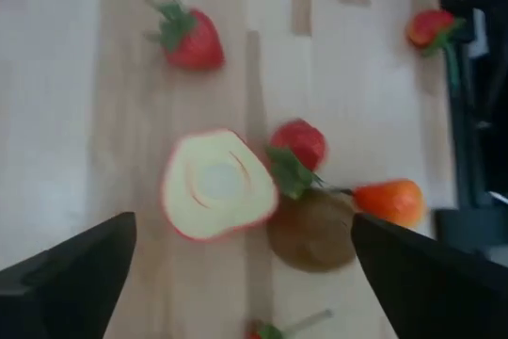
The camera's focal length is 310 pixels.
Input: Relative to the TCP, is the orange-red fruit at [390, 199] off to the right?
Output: Yep.
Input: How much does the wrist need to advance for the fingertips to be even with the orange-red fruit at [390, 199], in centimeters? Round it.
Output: 5 cm along the approach axis.
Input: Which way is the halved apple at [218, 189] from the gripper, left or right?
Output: Going by the photo, left.
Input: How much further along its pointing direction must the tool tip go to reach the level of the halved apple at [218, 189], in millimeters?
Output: About 38 mm.
